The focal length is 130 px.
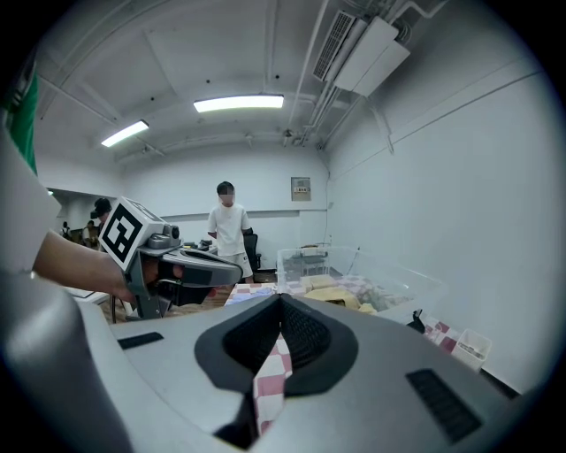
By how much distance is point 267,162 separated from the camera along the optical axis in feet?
9.194

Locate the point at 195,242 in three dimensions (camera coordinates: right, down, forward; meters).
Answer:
(-2.033, 0.312, 2.816)

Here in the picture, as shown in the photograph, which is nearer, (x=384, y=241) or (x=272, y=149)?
(x=384, y=241)

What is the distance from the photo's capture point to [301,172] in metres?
2.898

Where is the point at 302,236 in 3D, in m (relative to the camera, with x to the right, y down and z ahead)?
(0.474, 0.164, 3.033)

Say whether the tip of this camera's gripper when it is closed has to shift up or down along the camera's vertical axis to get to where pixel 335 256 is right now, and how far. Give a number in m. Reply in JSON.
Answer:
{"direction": "down", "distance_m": 0.108}

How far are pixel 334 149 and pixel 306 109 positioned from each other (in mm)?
1002

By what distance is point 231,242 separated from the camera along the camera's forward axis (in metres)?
1.588

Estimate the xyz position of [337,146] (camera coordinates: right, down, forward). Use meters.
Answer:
(1.131, -1.709, 2.366)

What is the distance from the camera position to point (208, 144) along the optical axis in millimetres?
2569

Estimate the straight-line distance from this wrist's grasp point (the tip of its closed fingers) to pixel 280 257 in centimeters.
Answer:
52.0

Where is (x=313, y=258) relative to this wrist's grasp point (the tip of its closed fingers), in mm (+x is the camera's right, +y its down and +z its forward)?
(195, 123, 675)

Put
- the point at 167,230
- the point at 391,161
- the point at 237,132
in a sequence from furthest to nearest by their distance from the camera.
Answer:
1. the point at 237,132
2. the point at 391,161
3. the point at 167,230

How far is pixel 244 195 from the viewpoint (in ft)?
9.233

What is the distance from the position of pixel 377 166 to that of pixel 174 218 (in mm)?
4123

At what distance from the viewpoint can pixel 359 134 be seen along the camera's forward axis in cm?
169.4

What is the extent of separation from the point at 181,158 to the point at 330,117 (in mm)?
3435

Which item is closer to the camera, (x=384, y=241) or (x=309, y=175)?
(x=384, y=241)

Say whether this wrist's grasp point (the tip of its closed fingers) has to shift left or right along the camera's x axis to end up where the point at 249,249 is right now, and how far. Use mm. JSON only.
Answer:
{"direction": "left", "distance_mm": 609}

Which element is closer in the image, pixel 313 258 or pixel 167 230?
pixel 167 230

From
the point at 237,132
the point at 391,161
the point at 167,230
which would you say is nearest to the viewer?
the point at 167,230

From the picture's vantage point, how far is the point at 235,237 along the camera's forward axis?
160.1 centimetres

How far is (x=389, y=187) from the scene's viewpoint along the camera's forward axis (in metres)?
1.348

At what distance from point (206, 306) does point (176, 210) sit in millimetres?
2318

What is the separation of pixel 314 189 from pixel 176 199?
3.262m

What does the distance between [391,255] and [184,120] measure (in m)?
4.130

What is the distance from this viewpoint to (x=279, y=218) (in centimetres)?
296.2
